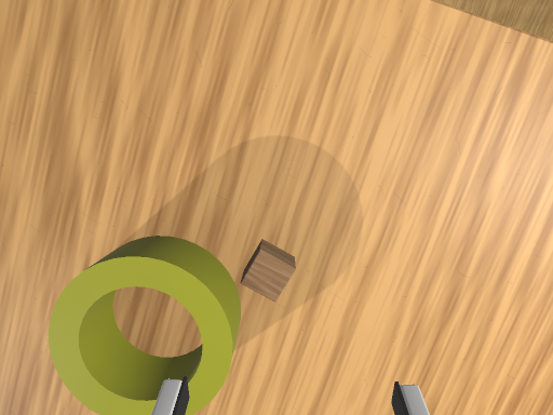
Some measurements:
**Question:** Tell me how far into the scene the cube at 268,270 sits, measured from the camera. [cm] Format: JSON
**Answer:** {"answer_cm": 24.4}

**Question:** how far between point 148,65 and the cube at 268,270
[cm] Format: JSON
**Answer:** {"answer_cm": 15.5}

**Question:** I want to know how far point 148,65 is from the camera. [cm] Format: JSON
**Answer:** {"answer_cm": 24.8}

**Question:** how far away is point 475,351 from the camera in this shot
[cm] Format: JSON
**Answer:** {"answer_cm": 28.1}

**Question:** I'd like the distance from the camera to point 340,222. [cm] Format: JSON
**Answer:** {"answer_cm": 26.5}

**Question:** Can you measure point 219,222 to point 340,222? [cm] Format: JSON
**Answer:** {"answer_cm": 8.5}

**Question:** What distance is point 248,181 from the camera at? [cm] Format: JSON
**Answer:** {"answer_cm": 26.1}

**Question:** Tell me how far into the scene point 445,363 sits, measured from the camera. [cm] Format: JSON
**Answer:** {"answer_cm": 28.3}

